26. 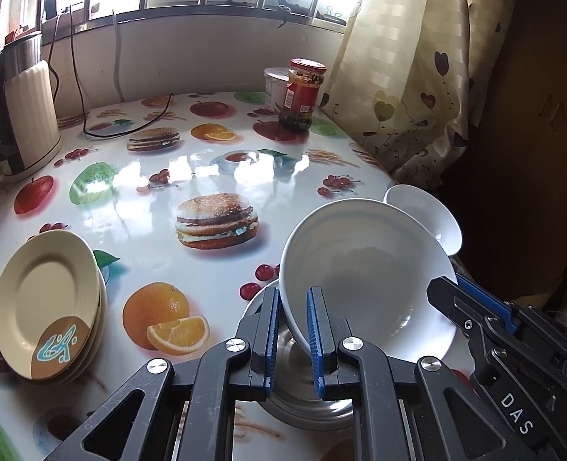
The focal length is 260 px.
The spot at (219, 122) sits 439 mm from the camera.
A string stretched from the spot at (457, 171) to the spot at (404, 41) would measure 624 mm.
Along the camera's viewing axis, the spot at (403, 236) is 159 mm out.
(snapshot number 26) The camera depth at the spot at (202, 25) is 421 mm.
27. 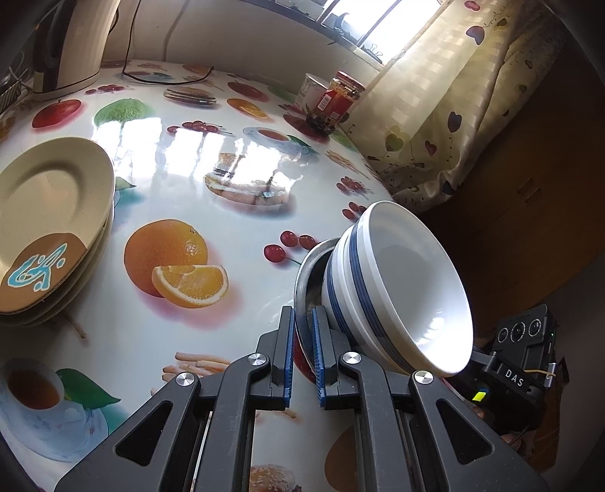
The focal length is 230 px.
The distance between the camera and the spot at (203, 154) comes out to 223 mm.
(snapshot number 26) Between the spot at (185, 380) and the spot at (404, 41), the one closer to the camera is the spot at (185, 380).
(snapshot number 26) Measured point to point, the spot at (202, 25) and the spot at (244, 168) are 406 mm apart.
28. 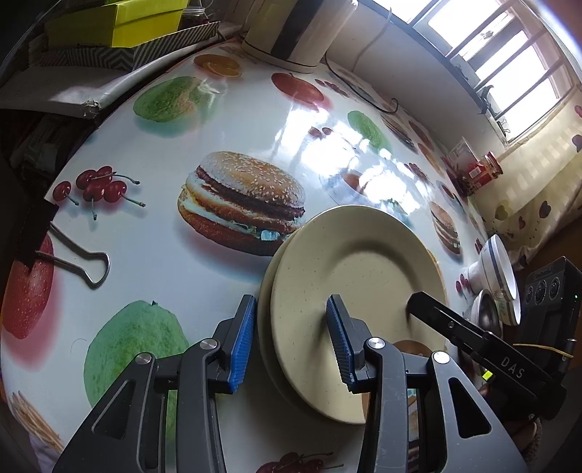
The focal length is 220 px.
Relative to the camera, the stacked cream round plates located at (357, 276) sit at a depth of 144 mm.
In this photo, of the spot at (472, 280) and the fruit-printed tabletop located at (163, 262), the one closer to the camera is the fruit-printed tabletop located at (163, 262).
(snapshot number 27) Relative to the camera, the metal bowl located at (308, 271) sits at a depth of 138 mm.
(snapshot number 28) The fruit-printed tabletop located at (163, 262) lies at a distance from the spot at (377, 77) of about 655 mm.
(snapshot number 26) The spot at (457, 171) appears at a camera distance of 822 mm.
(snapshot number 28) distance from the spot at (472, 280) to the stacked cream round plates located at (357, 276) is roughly 283 mm
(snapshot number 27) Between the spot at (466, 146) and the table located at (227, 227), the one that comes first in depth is the table located at (227, 227).
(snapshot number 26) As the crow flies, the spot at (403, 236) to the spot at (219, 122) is 402 mm.
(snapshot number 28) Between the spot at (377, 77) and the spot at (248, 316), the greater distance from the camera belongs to the spot at (377, 77).
